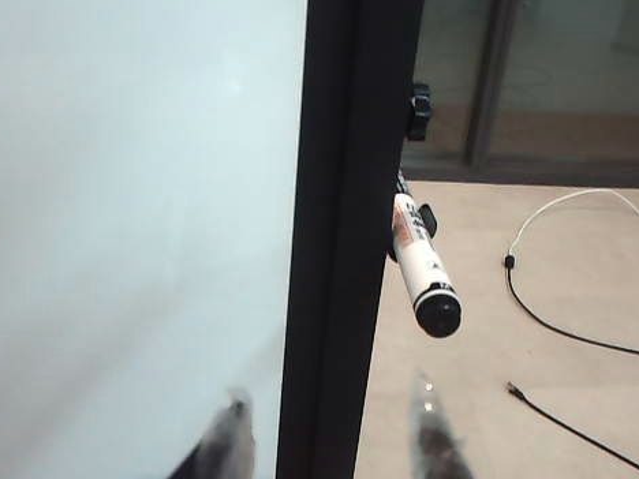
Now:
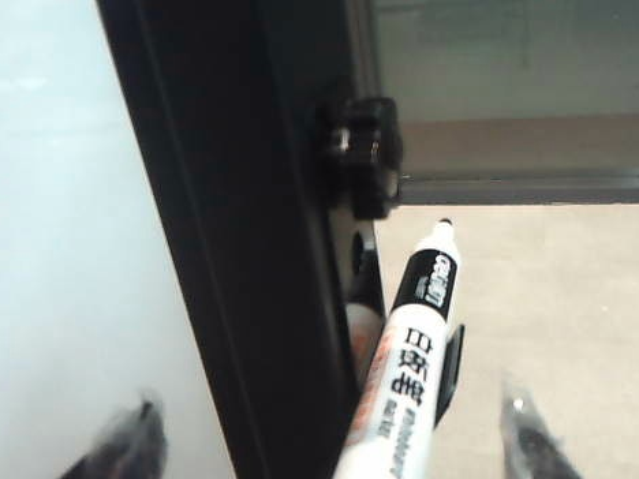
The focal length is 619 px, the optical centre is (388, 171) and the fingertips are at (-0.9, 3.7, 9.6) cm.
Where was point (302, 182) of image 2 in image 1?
[407, 120]
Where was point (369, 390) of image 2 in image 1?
[401, 225]
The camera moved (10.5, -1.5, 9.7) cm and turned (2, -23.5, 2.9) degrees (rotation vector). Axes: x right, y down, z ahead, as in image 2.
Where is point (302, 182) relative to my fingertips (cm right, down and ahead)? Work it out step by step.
Same point in image 1: (407, 120)
Lens distortion: small
Without the rotation = (407, 120) rotated by (-2, 23.5, -2.9) degrees = (677, 130)
Parallax in x = 677 - 302 = 375 px
Pixels from centre = 677 - 388 = 289 px
Depth = (focal length * move right - pixels from centre * move ahead) / parallax = (619 * 10.5 - 289 * 9.7) / 375 = (6499.5 - 2803.3) / 375 = 3696.2 / 375 = 9.9 cm
Right of the camera = (x - centre x) * depth / focal length = (302 - 388) * 9.9 / 619 = -1.4 cm
Down from the camera = (y - centre y) * depth / focal length = (182 - 171) * 9.9 / 619 = 0.2 cm
Offset = (right, down, depth) - fingertips = (-1.4, 0.2, 9.9) - (-0.9, 3.7, 9.6) = (-0.5, -3.5, 0.3) cm
Would the fingertips close on that exact spot? no
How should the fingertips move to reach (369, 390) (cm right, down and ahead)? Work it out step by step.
Same point in image 1: (401, 225)
Lens distortion: small
Without the rotation = (401, 225) rotated by (-2, 23.5, -2.9) degrees = (677, 246)
Parallax in x = 677 - 369 = 308 px
Pixels from centre = 677 - 388 = 289 px
Depth = (focal length * move right - pixels from centre * move ahead) / parallax = (619 * 10.5 - 289 * 9.7) / 308 = (6499.5 - 2803.3) / 308 = 3696.2 / 308 = 12.0 cm
Right of the camera = (x - centre x) * depth / focal length = (369 - 388) * 12.0 / 619 = -0.4 cm
Down from the camera = (y - centre y) * depth / focal length = (390 - 171) * 12.0 / 619 = 4.2 cm
Offset = (right, down, depth) - fingertips = (-0.4, 4.2, 12.0) - (-0.9, 3.7, 9.6) = (0.5, 0.5, 2.4) cm
Would the fingertips close on that exact spot? no
